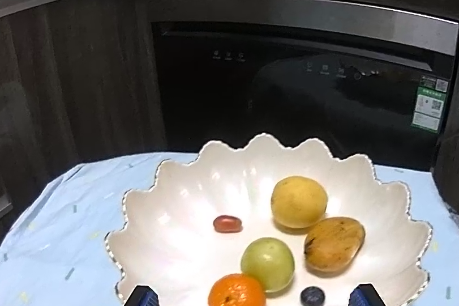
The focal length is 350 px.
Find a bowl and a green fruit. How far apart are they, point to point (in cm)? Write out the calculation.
Bowl: at (167, 248), depth: about 33.9 cm
Green fruit: at (268, 261), depth: about 28.6 cm
Difference in the image plane: about 9.7 cm
Depth difference = 33.9 - 28.6 = 5.3 cm
Straight-line distance = sqrt(difference in the image plane^2 + depth difference^2) = sqrt(9.7^2 + 5.3^2) = 11.1 cm
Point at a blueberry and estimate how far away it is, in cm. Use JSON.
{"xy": [312, 297], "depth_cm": 28.7}
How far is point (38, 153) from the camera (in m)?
0.572
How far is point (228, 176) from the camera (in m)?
0.400
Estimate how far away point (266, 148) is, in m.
0.409
